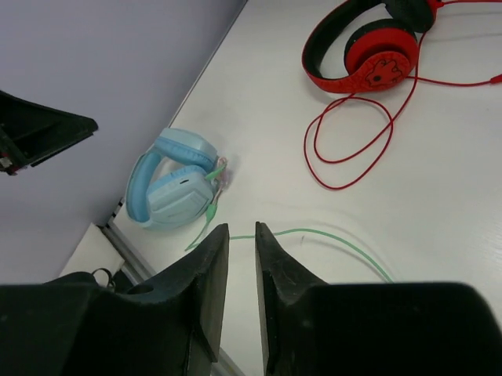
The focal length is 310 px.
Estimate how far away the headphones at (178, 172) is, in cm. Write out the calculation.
Actual size ≈ 17.8 cm
Opposite edges: (150, 229), (197, 135)
Size in pixels = √((197 − 150)² + (229 − 135)²) = 105 px
Depth = focal length × actual size / size in pixels = 310 × 17.8 / 105 = 52.6 cm
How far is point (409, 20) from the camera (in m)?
0.40
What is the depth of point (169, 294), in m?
0.07
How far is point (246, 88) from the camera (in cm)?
59.8
